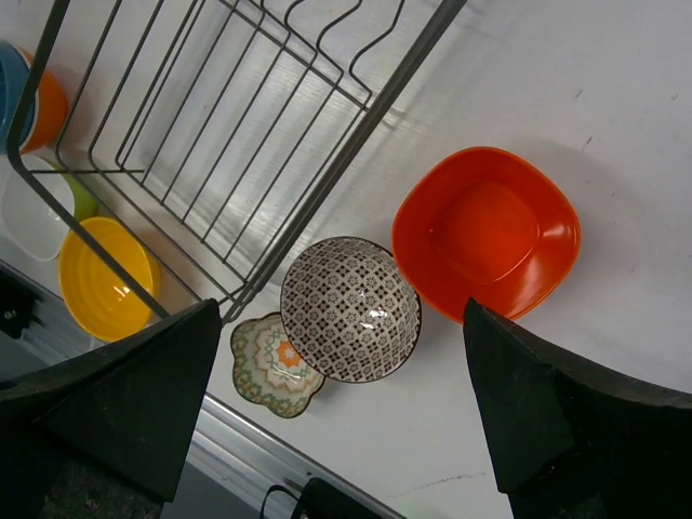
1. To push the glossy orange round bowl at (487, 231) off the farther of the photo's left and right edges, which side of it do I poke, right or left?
right
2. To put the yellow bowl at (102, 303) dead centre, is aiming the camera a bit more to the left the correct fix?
yes
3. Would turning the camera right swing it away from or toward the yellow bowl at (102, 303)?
away from
